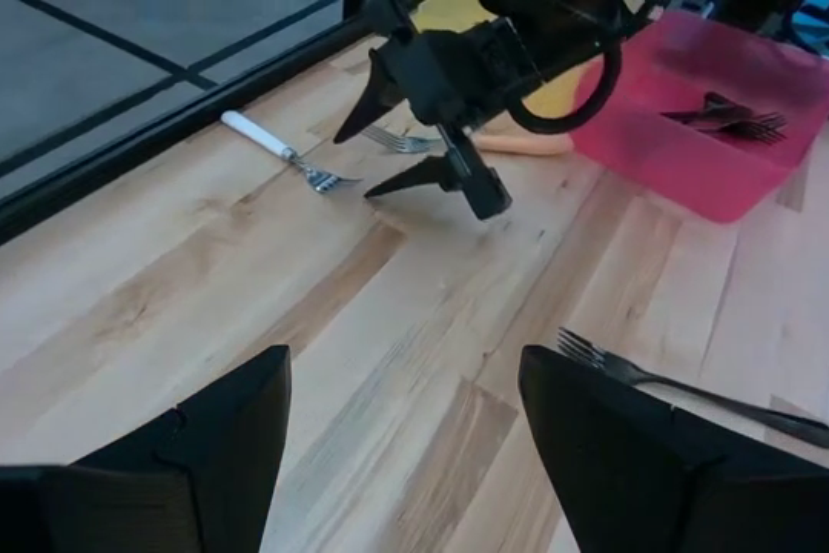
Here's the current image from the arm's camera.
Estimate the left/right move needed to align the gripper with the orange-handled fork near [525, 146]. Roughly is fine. 143 millimeters to the right
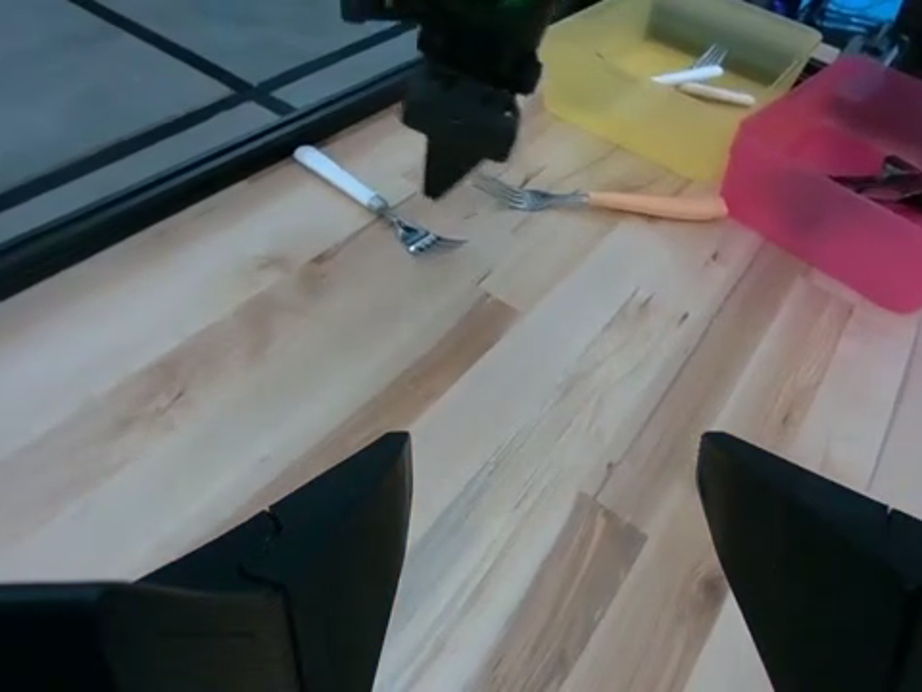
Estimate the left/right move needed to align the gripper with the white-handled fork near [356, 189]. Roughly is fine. 114 millimeters to the left
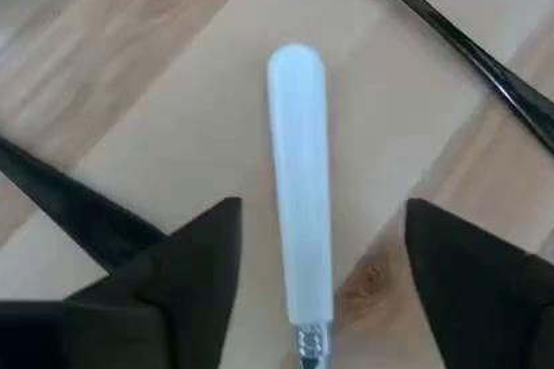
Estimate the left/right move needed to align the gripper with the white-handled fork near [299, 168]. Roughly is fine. 5 millimeters to the left
